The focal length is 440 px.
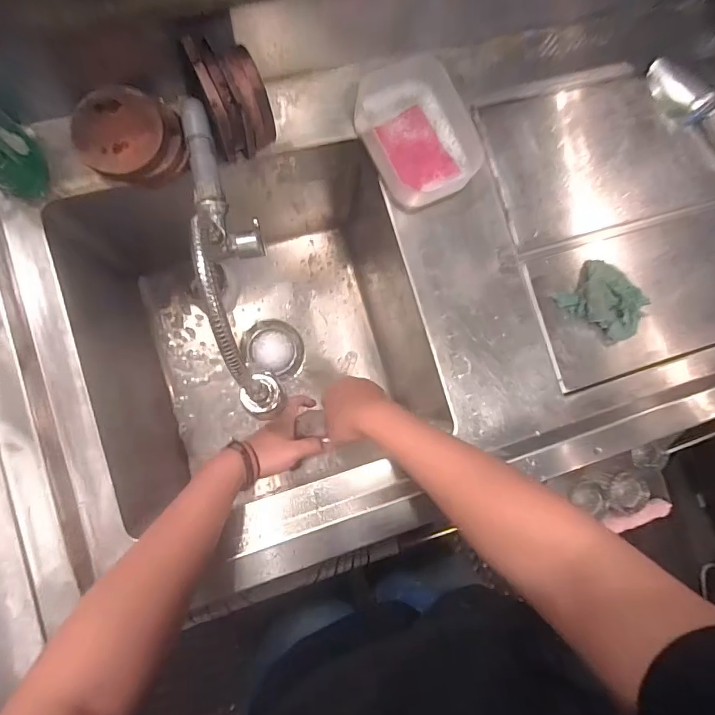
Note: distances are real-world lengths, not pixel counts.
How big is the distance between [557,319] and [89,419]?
57.8cm

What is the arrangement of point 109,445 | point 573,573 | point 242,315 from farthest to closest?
1. point 242,315
2. point 109,445
3. point 573,573

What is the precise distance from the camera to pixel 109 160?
1.561 ft

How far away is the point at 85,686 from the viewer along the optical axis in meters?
0.28

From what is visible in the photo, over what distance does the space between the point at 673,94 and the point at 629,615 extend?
2.297 feet

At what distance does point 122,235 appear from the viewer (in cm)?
71.2

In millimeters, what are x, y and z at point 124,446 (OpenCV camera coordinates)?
(-293, 113, 548)

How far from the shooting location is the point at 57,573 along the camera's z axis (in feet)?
1.52

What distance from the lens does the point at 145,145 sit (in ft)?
1.57

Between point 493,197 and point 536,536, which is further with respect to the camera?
point 493,197

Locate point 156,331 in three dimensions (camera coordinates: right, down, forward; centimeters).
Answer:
(-35.7, -4.7, 77.4)

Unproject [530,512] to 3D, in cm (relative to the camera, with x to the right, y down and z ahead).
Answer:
(13.7, 12.3, 34.5)

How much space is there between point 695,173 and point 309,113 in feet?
1.81

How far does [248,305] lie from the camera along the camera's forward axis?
82.4 cm

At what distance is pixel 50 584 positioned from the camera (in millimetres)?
457

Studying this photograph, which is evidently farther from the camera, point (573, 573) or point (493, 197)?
point (493, 197)

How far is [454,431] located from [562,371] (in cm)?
16.8

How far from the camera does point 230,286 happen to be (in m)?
0.81

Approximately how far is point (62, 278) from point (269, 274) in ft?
1.21

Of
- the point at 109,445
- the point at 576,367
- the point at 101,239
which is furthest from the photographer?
the point at 101,239

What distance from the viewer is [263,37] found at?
0.55 m

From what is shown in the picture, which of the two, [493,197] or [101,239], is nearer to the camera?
[493,197]

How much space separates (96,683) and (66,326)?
1.189 ft
